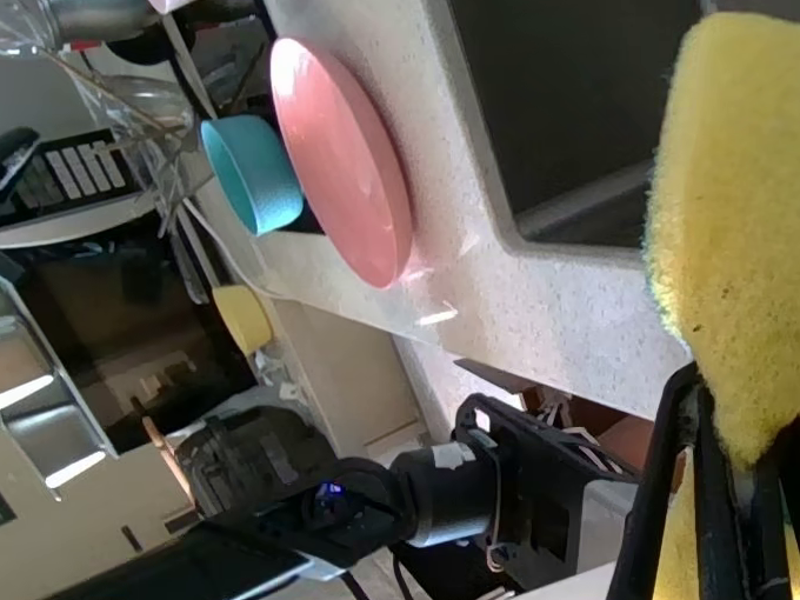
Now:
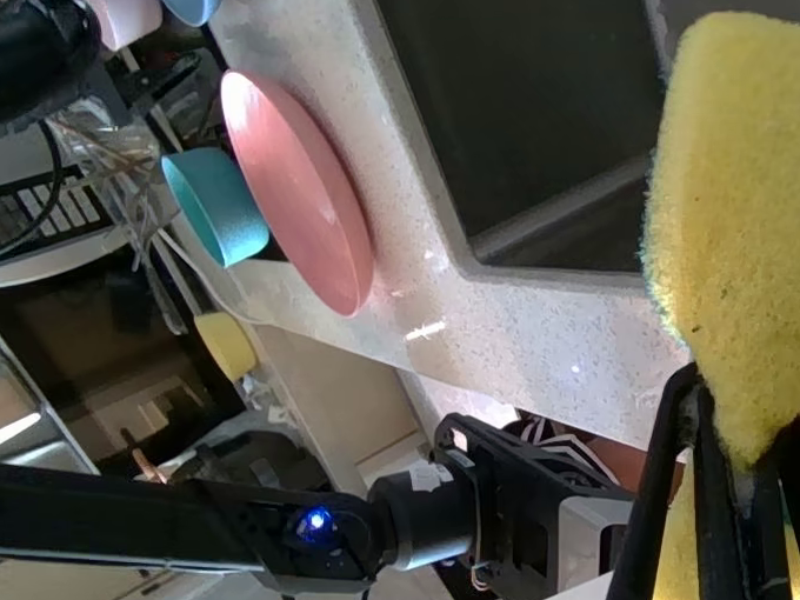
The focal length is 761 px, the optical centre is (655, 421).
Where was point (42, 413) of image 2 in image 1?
[55, 376]
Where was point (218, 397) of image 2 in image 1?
[229, 371]
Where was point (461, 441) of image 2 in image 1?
[484, 422]
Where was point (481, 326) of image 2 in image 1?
[521, 303]
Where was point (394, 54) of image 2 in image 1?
[455, 27]
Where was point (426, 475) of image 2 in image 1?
[448, 453]
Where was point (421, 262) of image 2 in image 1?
[464, 237]
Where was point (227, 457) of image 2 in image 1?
[237, 430]
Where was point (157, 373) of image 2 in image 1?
[170, 344]
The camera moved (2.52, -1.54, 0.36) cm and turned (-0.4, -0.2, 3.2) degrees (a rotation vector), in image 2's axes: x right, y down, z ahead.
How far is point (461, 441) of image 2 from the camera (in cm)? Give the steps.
Same point in image 1: (484, 422)
Lens distortion: small
Without the rotation = (484, 422) rotated by (0.4, 0.2, -3.2) degrees = (487, 426)
Shift in x = 487 - 461 = 26 px
Pixels from centre = 487 - 655 = -168 px
Depth = (focal length × move right - pixels from centre × move ahead) / shift = (761 × 2.52 - (-168) × 0.36) / 26 = (1917.72 - (-60.48)) / 26 = 1978.2 / 26 = 76.1 cm
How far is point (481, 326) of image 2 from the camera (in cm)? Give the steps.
Same point in image 1: (521, 303)
Lens distortion: small
Without the rotation = (521, 303) rotated by (0.4, 0.2, -3.2) degrees = (517, 305)
Shift in x = 517 - 481 = 36 px
Pixels from centre = 517 - 655 = -138 px
Depth = (focal length × move right - pixels from centre × move ahead) / shift = (761 × 2.52 - (-138) × 0.36) / 36 = (1917.72 - (-49.68)) / 36 = 1967.4 / 36 = 54.7 cm
